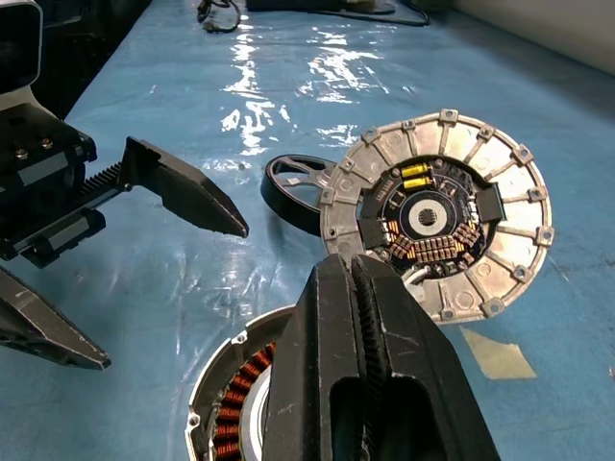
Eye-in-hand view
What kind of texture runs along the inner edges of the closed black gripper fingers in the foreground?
Small ridges or teeth
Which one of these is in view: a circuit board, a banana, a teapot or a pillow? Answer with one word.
Circuit
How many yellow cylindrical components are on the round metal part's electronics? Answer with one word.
Two
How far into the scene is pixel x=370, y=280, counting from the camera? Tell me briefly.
Its depth is about 3.3 inches.
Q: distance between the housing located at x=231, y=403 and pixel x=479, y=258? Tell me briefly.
It comes to 4.3 inches.
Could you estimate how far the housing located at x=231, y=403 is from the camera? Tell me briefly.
Around 5.3 inches.
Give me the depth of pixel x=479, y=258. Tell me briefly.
I'd say 5.9 inches.
